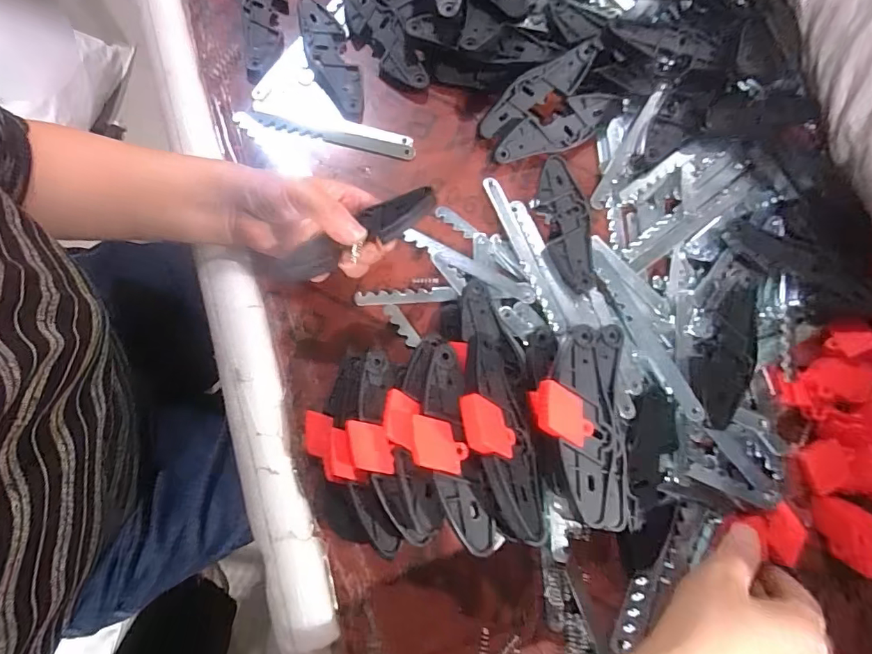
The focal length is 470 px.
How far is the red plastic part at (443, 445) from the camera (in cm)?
29.9
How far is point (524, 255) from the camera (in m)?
0.391
